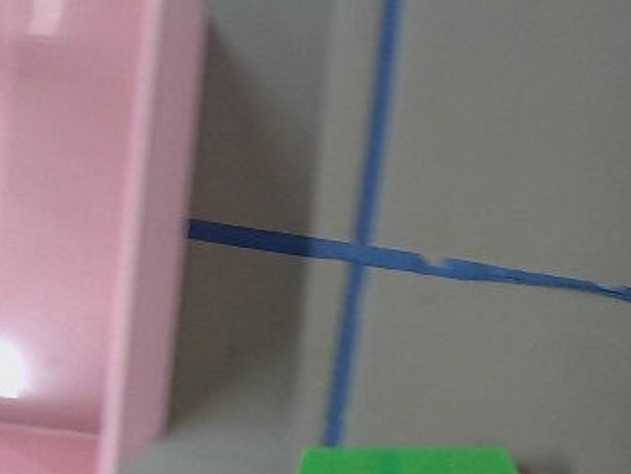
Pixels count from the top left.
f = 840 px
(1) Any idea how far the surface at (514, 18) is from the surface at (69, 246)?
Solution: About 248 millimeters, straight-line.
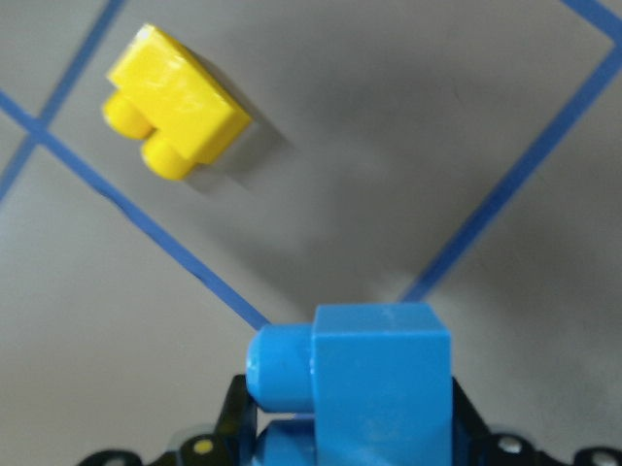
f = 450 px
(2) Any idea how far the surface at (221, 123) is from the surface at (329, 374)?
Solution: About 153 millimeters, straight-line.
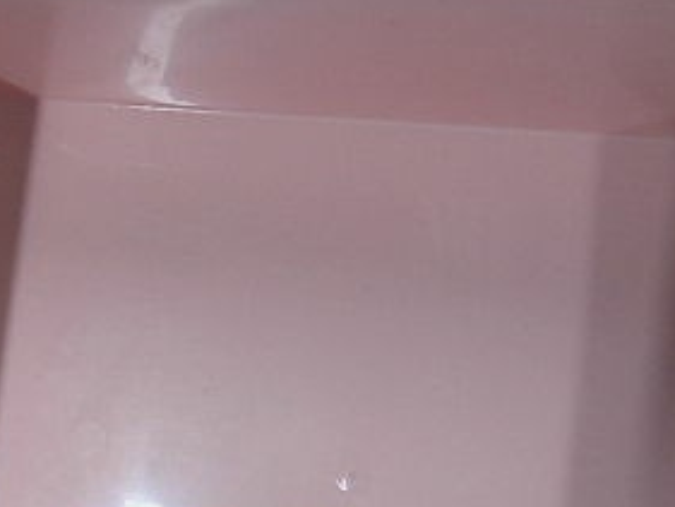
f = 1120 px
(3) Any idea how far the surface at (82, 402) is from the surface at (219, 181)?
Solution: About 85 millimeters, straight-line.
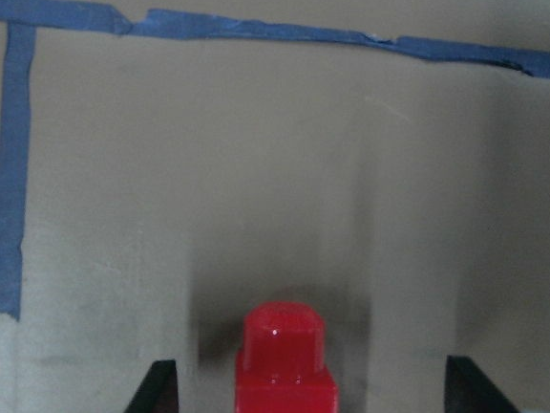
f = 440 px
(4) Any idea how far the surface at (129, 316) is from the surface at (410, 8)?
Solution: About 150 millimeters, straight-line.
